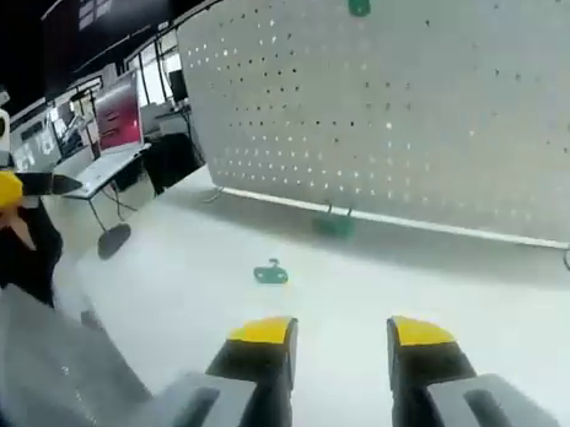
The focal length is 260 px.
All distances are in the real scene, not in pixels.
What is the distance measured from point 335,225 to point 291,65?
0.245 metres

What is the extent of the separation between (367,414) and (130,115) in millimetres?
862

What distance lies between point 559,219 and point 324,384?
357 millimetres

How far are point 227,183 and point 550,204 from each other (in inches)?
22.74

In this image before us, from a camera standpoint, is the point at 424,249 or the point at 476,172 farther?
the point at 424,249

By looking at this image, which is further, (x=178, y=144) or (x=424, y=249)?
(x=178, y=144)

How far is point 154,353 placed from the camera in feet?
0.847

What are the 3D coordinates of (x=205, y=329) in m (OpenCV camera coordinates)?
(-0.100, 0.138, 0.282)

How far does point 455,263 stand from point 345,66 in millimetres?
283

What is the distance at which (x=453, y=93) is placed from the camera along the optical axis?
21.7 centimetres

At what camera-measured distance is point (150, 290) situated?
35.5cm

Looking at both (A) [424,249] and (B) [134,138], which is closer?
(A) [424,249]

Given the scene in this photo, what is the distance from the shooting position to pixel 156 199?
2.068ft

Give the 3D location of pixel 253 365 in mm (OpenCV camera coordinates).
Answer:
(-11, 45, 68)

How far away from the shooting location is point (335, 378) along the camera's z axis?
8.01 inches

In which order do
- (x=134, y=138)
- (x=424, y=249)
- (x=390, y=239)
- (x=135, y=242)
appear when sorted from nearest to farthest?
(x=424, y=249), (x=390, y=239), (x=135, y=242), (x=134, y=138)

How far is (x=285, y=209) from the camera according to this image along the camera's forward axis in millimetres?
461

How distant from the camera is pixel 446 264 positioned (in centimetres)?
27.5

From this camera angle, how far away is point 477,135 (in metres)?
0.226

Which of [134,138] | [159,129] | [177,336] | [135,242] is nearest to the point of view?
[177,336]

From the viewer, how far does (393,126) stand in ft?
0.934

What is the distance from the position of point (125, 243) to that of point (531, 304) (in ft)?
2.254

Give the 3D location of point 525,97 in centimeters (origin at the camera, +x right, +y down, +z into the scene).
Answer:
(24.8, -12.3, 16.5)
